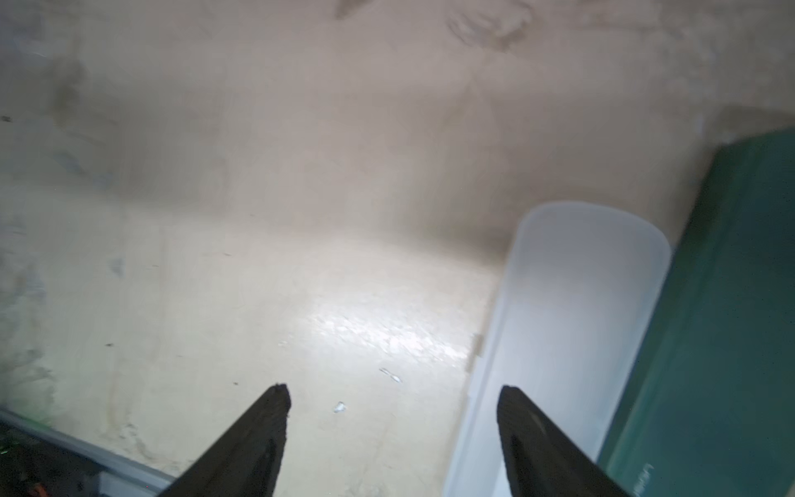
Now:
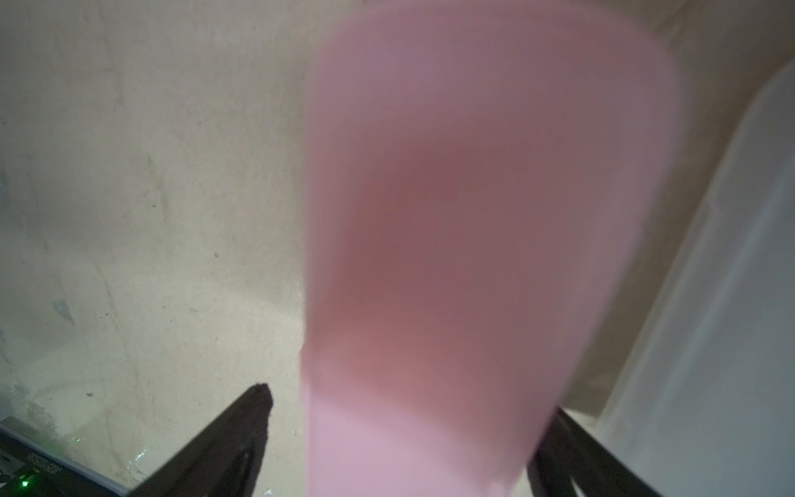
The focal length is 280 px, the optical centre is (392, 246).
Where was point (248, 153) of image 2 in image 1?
[282, 158]
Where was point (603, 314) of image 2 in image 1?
[448, 233]
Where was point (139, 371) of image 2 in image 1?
[166, 313]
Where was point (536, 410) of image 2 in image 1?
moved
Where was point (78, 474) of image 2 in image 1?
[57, 446]
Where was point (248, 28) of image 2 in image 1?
[293, 103]
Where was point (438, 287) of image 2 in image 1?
[374, 222]
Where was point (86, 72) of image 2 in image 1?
[199, 116]
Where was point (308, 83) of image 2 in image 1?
[318, 127]
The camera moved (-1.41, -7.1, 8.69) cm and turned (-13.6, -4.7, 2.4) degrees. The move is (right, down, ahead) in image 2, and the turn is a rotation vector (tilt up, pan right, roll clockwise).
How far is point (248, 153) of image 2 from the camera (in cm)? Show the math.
Same point in image 1: (282, 158)
Lens distortion: small
With the camera's turn undone = (282, 158) rotated by (13.6, 4.7, -2.4) degrees = (292, 87)
Parallax in y = 87 − 153 = -66 px
Pixels from centre = 87 − 246 = -159 px
Depth = (focal length × move down − pixels from centre × move ahead) / parallax = (280 × (-7.1) − (-159) × 8.69) / (-66) = (-1988 − (-1381.71)) / (-66) = -606.29 / (-66) = 9.2 cm
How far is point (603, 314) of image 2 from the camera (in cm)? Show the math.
Same point in image 1: (448, 233)
Lens distortion: small
With the camera's turn undone = (448, 233) rotated by (13.6, 4.7, -2.4) degrees = (473, 160)
Parallax in y = 160 − 314 = -154 px
Pixels from centre = 160 − 246 = -86 px
Depth = (focal length × move down − pixels from centre × move ahead) / parallax = (280 × (-7.1) − (-86) × 8.69) / (-154) = (-1988 − (-747.34)) / (-154) = -1240.66 / (-154) = 8.1 cm
